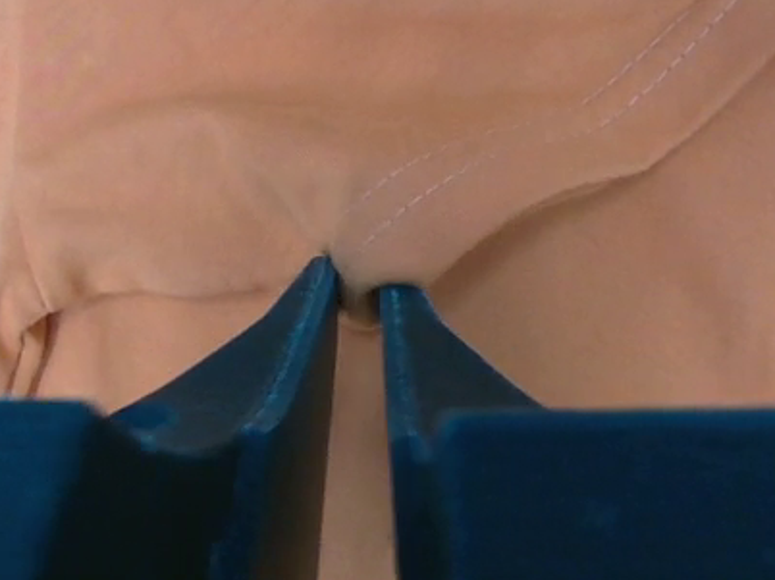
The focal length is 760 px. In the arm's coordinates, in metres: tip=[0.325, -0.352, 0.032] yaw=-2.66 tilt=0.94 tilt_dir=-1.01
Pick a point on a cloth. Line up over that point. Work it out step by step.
Cloth: pixel (531, 14)
Spot straight below the gripper: (360, 277)
Offset right in the image ≈ 0.034 m
Offset up in the image ≈ 0.054 m
Image right, in the arm's axes = (cos(yaw), sin(yaw)) = (cos(-2.66), sin(-2.66)) = (-0.886, -0.463)
Image up, in the arm's axes = (-sin(yaw), cos(yaw)) = (0.463, -0.886)
Move = offset right · image right + offset up · image up = 0.034 · (-0.886, -0.463) + 0.054 · (0.463, -0.886) = (-0.005, -0.064) m
Target = tip + move = (0.325, -0.352) + (-0.005, -0.064) = (0.320, -0.416) m
Length of the move = √((-0.005)² + (-0.064)²) = 0.064 m
Already lined up (within 0.02 m)? 0.064 ≥ 0.02, so no
